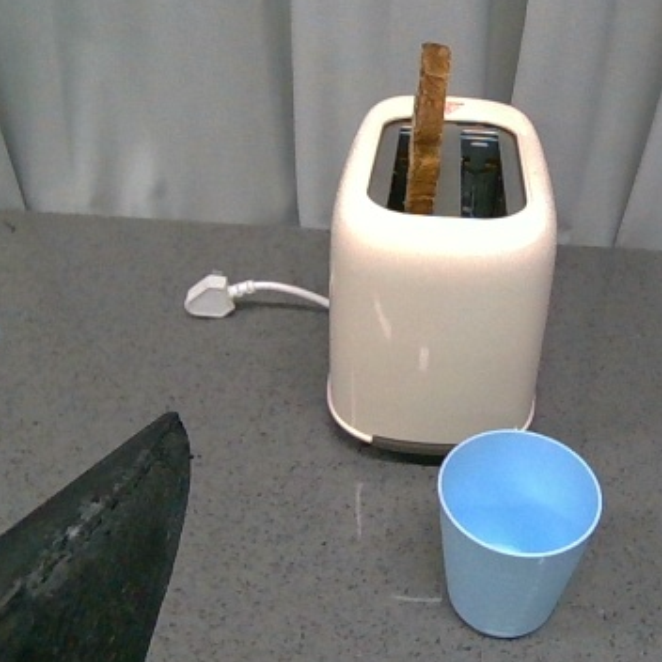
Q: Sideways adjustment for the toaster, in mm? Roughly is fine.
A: Best guess: 2 millimetres to the left.
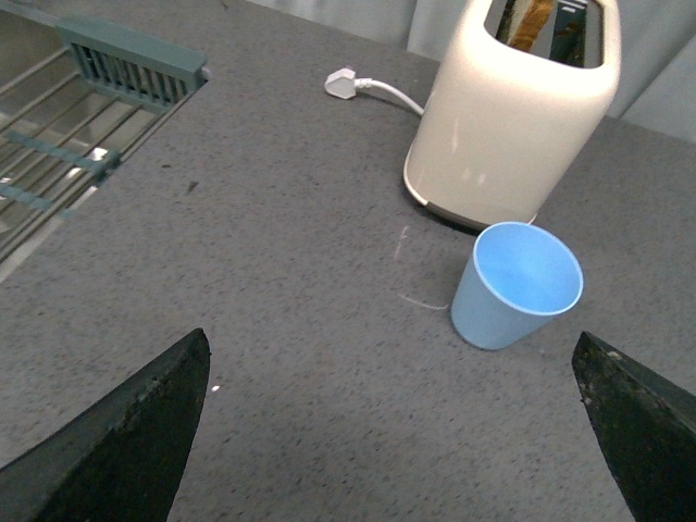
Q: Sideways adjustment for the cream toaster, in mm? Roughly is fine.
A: Best guess: 116 millimetres to the right.
